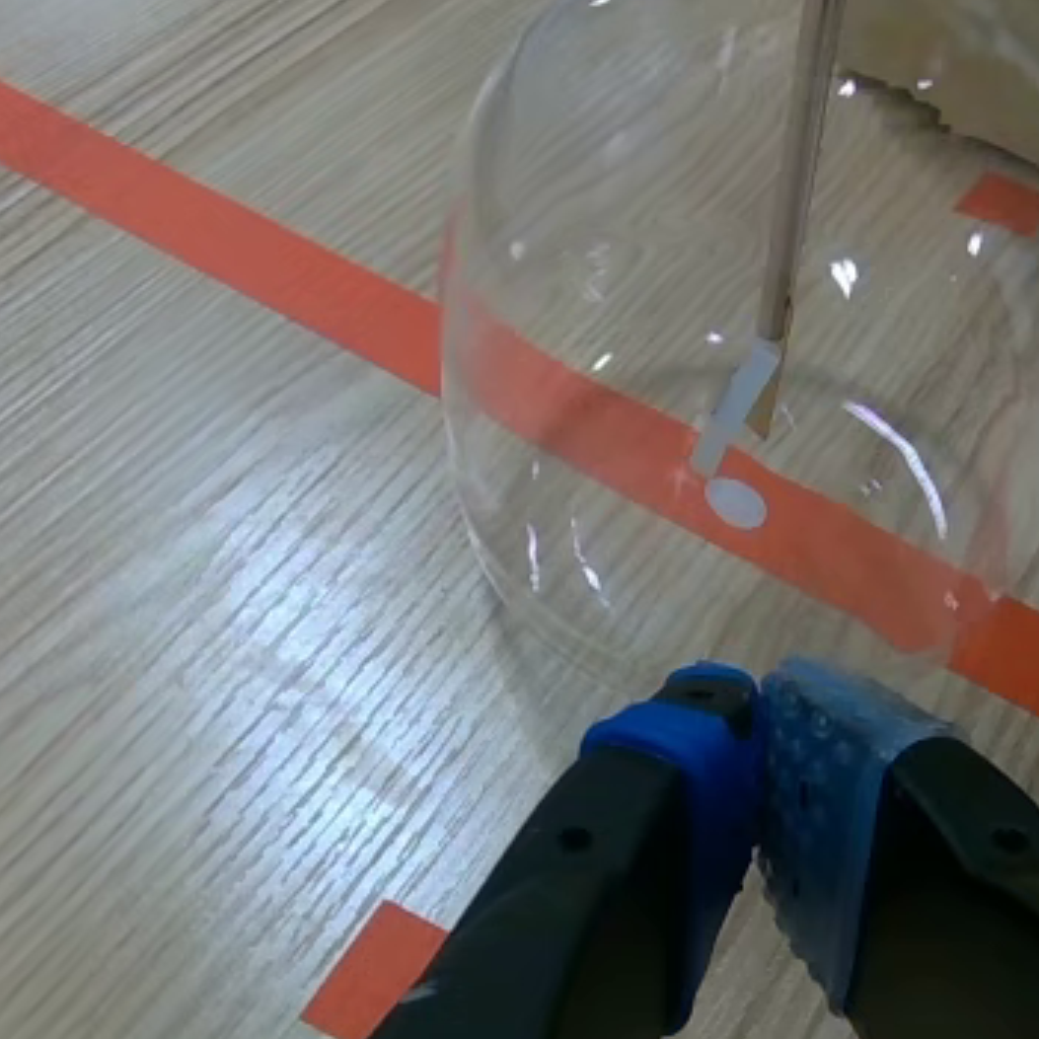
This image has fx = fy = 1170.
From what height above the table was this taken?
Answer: The camera is at 16.2 cm.
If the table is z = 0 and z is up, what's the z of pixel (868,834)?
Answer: Its height is 7.0 cm.
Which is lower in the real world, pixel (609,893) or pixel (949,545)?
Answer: Pixel (949,545) is lower.
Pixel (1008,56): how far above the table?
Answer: Its height is 1.7 cm.
